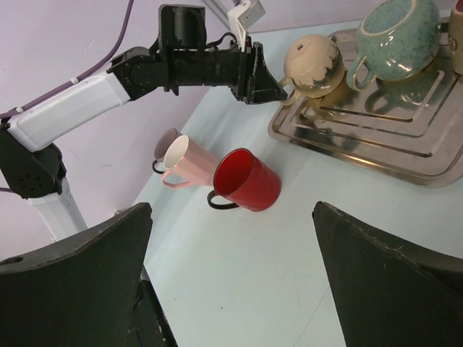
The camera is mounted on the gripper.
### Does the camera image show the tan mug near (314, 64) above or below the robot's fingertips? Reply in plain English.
The tan mug near (314, 64) appears above the robot's fingertips in the camera image.

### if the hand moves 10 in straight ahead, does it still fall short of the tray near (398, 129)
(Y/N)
N.

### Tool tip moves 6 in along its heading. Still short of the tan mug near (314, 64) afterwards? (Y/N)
Y.

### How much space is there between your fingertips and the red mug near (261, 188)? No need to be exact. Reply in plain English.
12 in in a straight line.

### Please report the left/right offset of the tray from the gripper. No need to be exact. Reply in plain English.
Approximately 9 in to the right.

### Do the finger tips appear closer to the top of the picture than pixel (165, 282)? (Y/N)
Y.

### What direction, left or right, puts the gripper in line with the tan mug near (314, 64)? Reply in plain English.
That's right.

